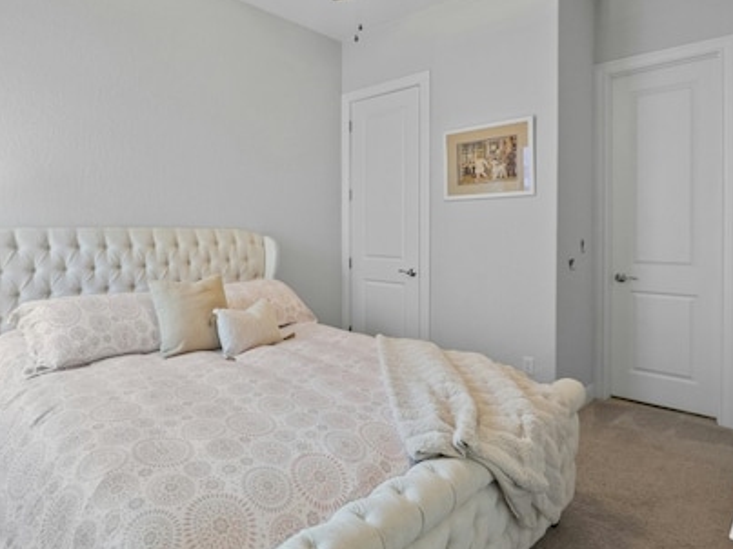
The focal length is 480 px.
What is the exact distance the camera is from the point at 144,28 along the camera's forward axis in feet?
9.09

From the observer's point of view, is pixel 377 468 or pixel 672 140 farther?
pixel 672 140

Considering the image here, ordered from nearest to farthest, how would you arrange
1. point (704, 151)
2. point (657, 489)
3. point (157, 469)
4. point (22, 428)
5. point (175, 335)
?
point (157, 469)
point (22, 428)
point (175, 335)
point (657, 489)
point (704, 151)

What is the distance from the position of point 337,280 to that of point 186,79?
7.09 feet

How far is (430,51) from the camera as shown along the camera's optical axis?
3769 millimetres

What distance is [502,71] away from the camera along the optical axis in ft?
11.4

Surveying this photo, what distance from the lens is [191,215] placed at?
3161 mm

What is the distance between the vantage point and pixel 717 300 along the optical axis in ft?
11.7

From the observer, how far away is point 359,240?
4.33 m

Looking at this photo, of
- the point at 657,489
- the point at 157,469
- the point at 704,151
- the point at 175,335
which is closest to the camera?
the point at 157,469

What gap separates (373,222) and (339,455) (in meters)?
3.00

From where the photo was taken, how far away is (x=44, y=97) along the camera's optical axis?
235cm

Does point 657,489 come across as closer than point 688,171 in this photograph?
Yes

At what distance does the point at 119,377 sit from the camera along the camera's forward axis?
1838 millimetres

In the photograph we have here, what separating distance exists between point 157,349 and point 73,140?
1.33 metres

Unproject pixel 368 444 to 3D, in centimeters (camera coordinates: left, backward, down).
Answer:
(1, -148, 49)

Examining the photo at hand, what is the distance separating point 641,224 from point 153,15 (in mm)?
3648

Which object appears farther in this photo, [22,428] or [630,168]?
[630,168]

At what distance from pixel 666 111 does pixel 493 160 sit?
1.17 m

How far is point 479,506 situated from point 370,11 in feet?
11.4

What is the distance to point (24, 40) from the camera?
224 centimetres

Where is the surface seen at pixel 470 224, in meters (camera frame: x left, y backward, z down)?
(-0.72, -3.72, -0.39)

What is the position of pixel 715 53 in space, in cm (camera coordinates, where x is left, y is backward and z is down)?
(-218, -340, -143)
